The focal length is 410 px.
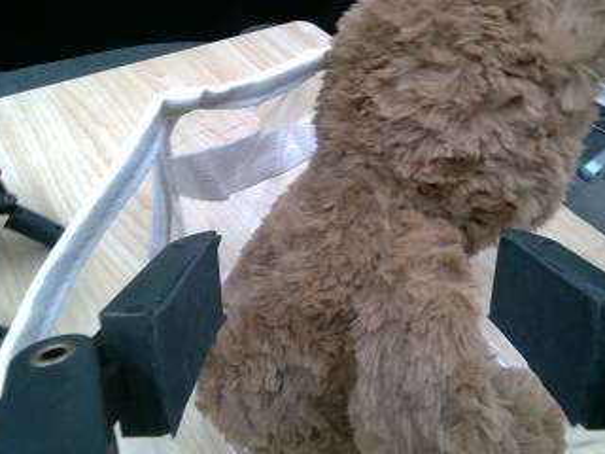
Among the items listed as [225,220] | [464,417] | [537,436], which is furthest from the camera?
[225,220]

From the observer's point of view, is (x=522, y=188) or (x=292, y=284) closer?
(x=522, y=188)

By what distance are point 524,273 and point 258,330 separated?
0.375 feet

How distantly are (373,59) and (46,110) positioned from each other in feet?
1.322

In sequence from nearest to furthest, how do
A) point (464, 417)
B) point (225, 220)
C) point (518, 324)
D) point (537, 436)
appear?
point (518, 324) < point (464, 417) < point (537, 436) < point (225, 220)

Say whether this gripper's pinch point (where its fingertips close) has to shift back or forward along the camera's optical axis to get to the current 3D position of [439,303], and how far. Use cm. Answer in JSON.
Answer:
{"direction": "forward", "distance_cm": 2.0}

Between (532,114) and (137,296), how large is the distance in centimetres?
13.3

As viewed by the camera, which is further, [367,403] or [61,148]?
[61,148]

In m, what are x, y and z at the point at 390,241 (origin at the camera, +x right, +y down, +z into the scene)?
(0.033, 0.005, 0.150)

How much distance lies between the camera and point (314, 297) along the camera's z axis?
0.524 ft

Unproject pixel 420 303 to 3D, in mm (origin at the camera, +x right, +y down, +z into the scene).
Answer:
(38, 25, 131)

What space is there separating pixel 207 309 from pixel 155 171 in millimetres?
100

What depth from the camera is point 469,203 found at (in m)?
0.147

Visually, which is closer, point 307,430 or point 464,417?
point 464,417

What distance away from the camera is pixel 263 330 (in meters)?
0.170

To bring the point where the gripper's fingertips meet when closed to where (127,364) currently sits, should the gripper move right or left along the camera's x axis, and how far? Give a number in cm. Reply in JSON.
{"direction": "left", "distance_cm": 4.3}

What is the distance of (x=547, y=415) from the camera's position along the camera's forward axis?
163 mm

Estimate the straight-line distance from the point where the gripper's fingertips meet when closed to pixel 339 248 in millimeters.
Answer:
52

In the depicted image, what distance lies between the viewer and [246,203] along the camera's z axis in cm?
38.3

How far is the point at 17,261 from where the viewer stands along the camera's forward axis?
1.071 ft

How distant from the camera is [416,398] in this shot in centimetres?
12.5

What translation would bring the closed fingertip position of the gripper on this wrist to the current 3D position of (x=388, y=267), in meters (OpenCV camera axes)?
(0.015, 0.007, 0.028)

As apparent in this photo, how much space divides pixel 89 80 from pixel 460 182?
1.515 ft

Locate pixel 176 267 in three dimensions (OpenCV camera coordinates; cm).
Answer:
(-2.4, 0.8, 8.2)

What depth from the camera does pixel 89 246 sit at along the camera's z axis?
12.1 centimetres

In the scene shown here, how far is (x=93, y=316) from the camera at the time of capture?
304mm

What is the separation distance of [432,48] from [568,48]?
0.044 m
